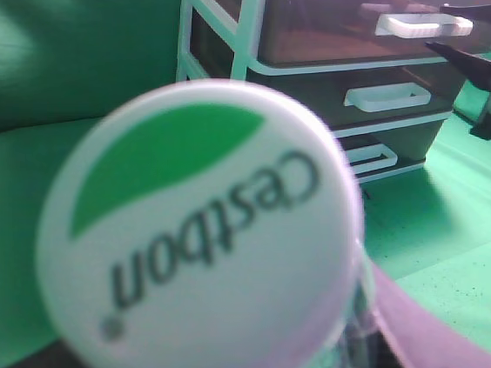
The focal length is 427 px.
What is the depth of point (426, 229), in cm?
54.7
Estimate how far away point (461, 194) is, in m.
0.617
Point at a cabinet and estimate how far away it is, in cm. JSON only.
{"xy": [246, 28], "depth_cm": 39.9}
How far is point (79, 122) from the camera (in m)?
0.597
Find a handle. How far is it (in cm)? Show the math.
Position in the image: (423, 24)
Endpoints: (375, 26), (473, 25)
Size in pixels = sqrt((473 - 375)^2 + (26 - 25)^2) = 98 px
Real size: about 10.4 cm
Distance = focal length * real size / size in pixels = 427 * 10.4 / 98 = 45.3 cm
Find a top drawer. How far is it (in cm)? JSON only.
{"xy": [326, 16], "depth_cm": 39.3}
